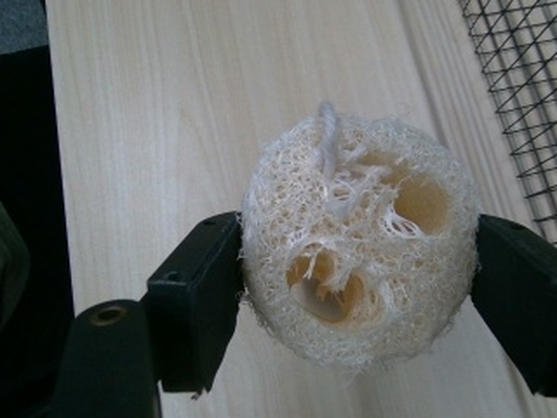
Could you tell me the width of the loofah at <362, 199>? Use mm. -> 57 mm
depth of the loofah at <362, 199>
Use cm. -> 8.7 cm
